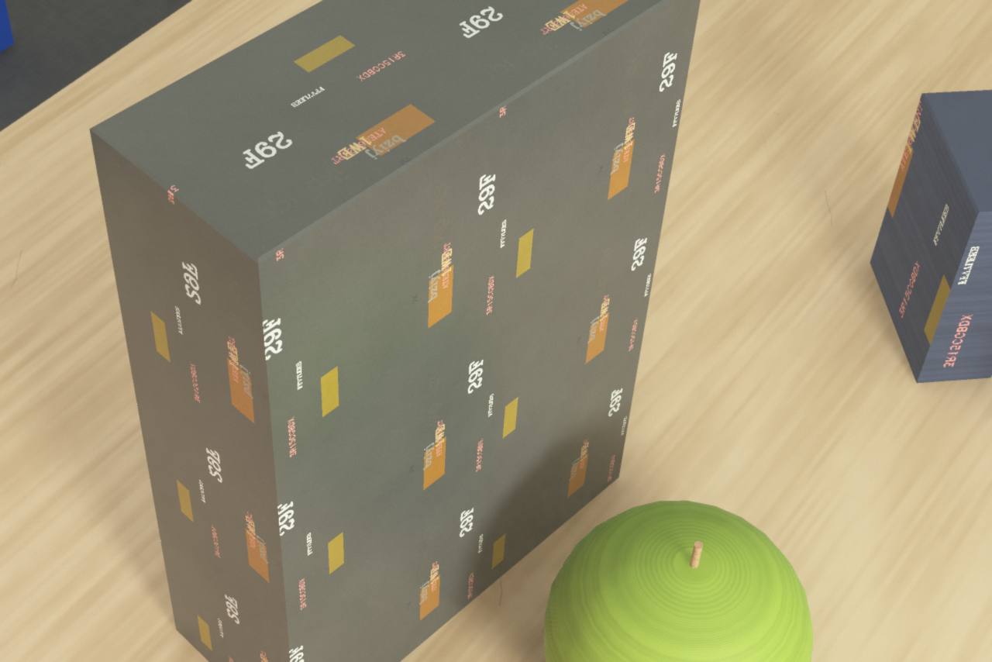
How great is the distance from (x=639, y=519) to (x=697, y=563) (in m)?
0.027

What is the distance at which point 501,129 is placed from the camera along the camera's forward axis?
41.0 centimetres

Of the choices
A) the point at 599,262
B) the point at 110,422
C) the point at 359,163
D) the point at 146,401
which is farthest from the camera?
the point at 110,422

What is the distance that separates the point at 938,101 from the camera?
61.5cm

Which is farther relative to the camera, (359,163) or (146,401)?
(146,401)

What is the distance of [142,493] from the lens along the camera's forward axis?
59.2 centimetres

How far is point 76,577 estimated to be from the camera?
568 millimetres

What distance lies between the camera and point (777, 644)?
488 mm

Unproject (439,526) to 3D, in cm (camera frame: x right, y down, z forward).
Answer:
(-1.7, 6.0, 51.4)

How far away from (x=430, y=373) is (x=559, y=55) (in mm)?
94

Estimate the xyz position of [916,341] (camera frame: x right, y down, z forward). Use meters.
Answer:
(0.160, 0.004, 0.640)

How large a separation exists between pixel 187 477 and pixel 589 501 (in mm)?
176

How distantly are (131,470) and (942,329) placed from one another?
29.9 cm

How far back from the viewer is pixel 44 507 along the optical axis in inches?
23.07

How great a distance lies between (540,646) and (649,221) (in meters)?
0.151

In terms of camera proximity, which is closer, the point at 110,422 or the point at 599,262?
the point at 599,262

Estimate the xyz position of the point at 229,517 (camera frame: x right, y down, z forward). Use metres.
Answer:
(-0.073, 0.051, 0.462)

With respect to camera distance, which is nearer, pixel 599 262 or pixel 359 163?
pixel 359 163

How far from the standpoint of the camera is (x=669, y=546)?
49.6 centimetres

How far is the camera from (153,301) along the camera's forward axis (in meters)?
0.420

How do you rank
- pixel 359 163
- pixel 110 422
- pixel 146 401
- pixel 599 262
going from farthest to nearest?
pixel 110 422 > pixel 599 262 > pixel 146 401 > pixel 359 163

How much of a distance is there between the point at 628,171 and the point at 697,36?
324 millimetres

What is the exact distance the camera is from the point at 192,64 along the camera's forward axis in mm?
749
